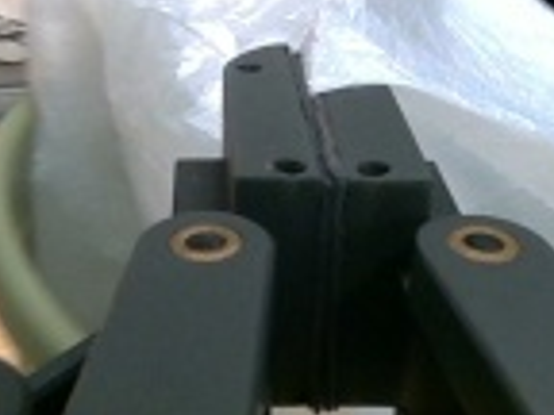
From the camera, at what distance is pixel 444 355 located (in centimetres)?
7.4

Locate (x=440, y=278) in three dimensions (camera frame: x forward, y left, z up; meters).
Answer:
(0.074, -0.014, -0.006)

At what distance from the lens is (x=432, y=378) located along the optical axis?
0.269 ft

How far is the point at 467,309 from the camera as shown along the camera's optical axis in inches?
2.72

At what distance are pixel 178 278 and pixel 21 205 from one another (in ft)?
0.442

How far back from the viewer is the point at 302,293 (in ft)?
0.293

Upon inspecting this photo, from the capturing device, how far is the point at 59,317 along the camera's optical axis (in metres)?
0.166

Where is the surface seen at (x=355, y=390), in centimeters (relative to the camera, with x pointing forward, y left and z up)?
(9.3, -0.8, -2.0)

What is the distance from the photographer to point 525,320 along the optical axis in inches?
2.66

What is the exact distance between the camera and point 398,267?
8.9 centimetres

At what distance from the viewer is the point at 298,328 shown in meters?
0.090

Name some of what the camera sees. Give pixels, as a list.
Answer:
- white film [509, 105]
